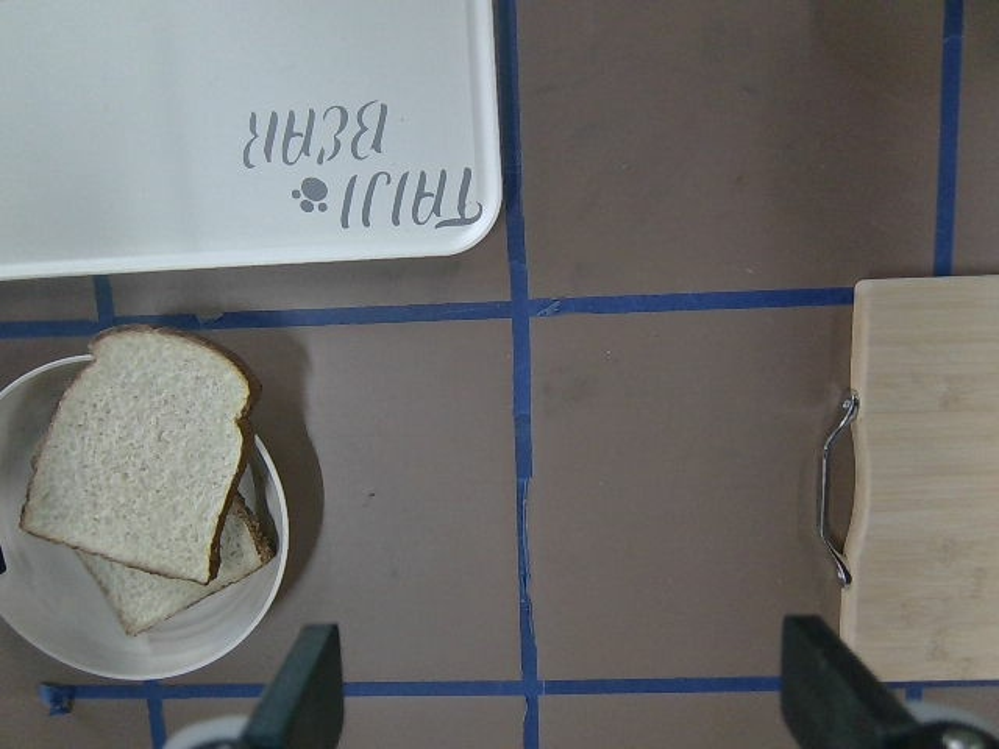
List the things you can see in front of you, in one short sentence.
I can see slices of bread, a white bowl, a white tray, a wooden board with a metal handle, and blue tape.
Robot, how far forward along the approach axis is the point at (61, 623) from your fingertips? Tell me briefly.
28.3 cm more.
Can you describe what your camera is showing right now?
Looking down at a brown surface marked with a grid of blue tape, I see a white bowl holding slices of bread, a white tray with lettering on it, and a wooden board with a metal handle.
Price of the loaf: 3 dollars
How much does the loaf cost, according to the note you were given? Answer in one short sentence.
The loaf costs 3 dollars.
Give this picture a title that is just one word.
Bread
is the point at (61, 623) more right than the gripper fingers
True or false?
False
